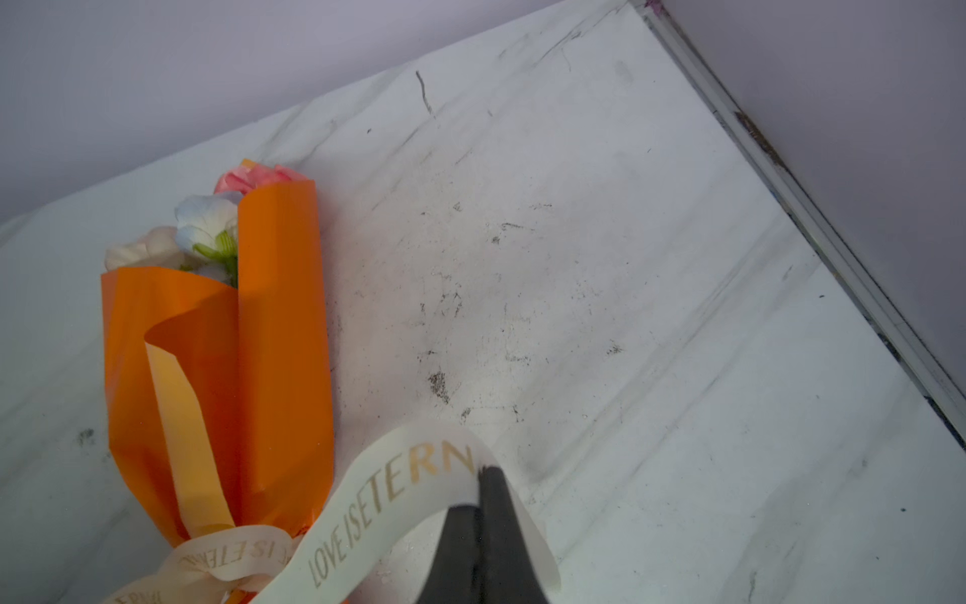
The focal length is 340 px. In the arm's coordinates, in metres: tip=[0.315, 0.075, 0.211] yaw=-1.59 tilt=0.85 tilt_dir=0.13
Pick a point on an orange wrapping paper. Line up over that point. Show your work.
Orange wrapping paper: pixel (246, 341)
Where the gripper would land: (514, 451)
Offset right in the picture ≈ -0.193 m
Offset up in the picture ≈ 0.075 m
Picture right, in the arm's axes = (cos(yaw), sin(yaw)) = (cos(-1.59), sin(-1.59)) = (-0.019, -1.000)
Picture up, in the arm's axes = (-sin(yaw), cos(yaw)) = (1.000, -0.019)
Move = offset right · picture right + offset up · picture up = -0.193 · (-0.019, -1.000) + 0.075 · (1.000, -0.019) = (0.079, 0.192) m
New position = tip + move = (0.315, 0.075) + (0.079, 0.192) = (0.394, 0.267) m
Length of the move = √(0.079² + 0.192²) = 0.208 m
Lined up to begin with (within 0.02 m)? 0.208 ≥ 0.02, so no
